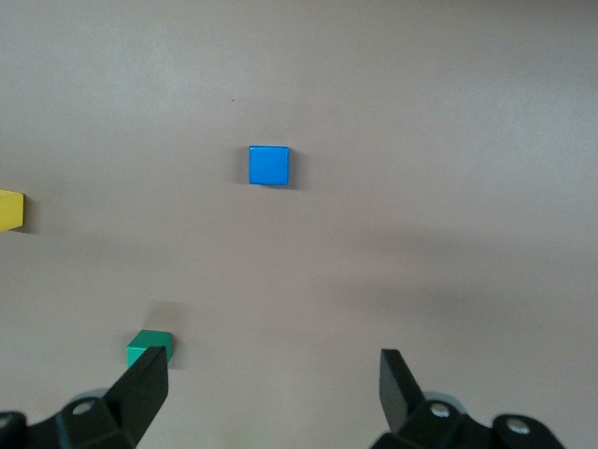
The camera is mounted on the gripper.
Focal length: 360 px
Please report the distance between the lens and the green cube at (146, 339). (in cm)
55.8 cm
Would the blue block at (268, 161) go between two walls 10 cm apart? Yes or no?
Yes
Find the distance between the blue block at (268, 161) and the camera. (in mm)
463 mm
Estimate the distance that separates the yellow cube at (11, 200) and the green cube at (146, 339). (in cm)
27.6 cm
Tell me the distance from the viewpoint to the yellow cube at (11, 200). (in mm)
508 mm
